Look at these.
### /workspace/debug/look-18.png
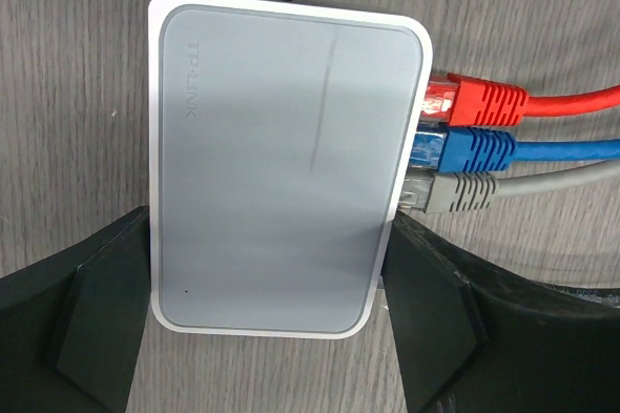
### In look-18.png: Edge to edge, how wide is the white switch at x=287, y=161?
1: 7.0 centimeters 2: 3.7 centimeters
1

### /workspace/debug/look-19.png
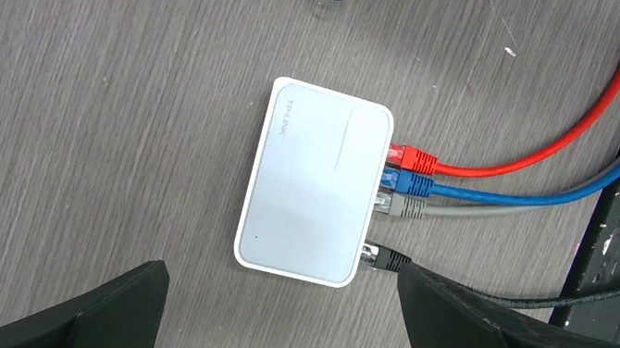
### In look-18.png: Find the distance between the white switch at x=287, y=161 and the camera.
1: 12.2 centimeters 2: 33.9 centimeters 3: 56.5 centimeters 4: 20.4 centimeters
1

